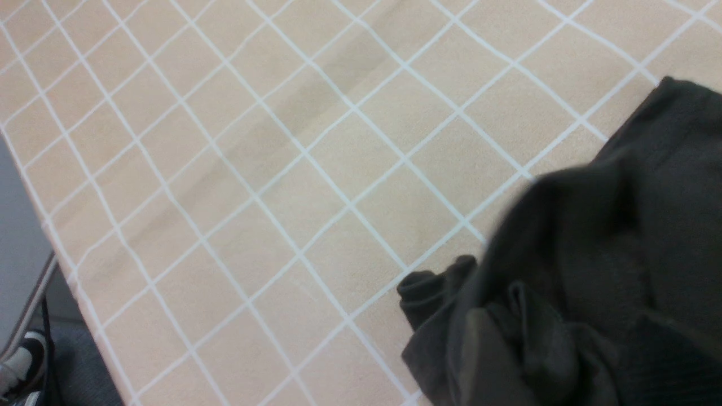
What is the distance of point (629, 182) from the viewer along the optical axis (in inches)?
8.76

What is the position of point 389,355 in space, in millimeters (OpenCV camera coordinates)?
(13, 67, 232)

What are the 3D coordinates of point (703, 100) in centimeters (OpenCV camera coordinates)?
(14.9, -4.7, 22.4)

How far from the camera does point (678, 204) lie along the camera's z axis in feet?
0.700

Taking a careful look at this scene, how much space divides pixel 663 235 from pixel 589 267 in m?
0.032

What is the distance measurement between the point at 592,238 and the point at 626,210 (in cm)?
2.0

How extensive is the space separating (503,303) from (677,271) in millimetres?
74

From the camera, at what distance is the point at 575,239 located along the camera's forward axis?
0.220m

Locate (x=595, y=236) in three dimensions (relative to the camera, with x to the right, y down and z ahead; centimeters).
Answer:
(10.2, 1.2, 22.1)

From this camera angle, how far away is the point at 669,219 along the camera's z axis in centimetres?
21.4

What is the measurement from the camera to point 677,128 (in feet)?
0.737

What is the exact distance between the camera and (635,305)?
0.211 meters

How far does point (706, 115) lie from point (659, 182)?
3.7 cm

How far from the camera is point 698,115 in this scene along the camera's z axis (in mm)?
223

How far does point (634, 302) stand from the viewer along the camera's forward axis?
0.212m

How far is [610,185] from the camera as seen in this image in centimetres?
22.0
